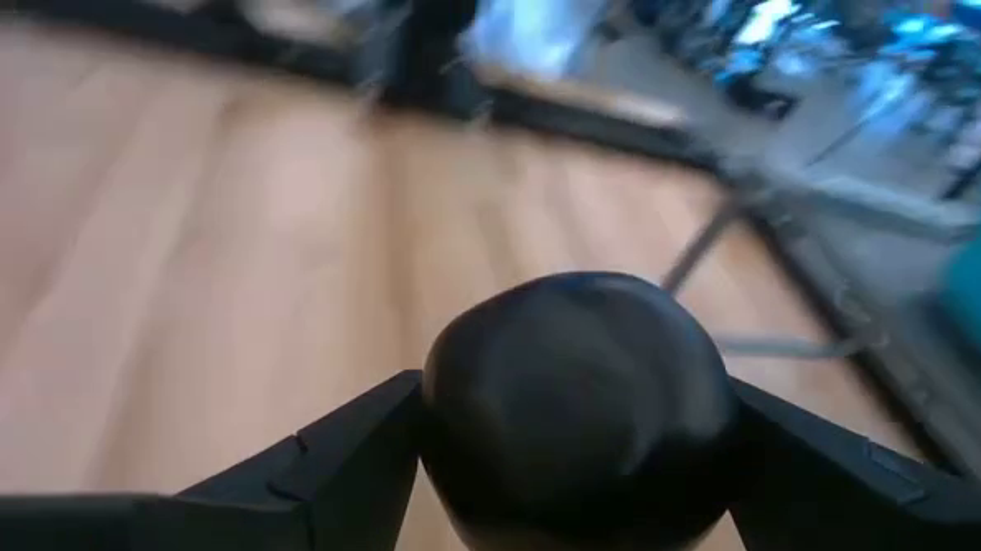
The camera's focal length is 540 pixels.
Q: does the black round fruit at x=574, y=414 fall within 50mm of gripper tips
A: Yes.
